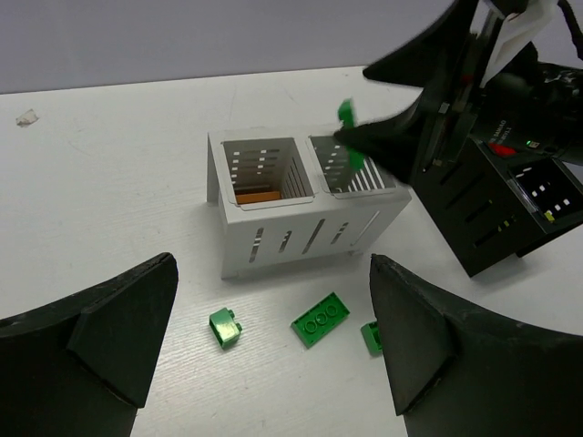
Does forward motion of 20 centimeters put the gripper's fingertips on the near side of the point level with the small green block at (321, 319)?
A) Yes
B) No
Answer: B)
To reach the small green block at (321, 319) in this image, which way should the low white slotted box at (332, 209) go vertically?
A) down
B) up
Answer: A)
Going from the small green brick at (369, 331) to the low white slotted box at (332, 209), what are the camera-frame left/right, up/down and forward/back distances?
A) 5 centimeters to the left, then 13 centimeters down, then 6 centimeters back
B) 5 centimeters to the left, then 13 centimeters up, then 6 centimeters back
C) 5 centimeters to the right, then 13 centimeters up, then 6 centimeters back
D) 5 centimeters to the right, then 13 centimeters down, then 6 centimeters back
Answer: B)
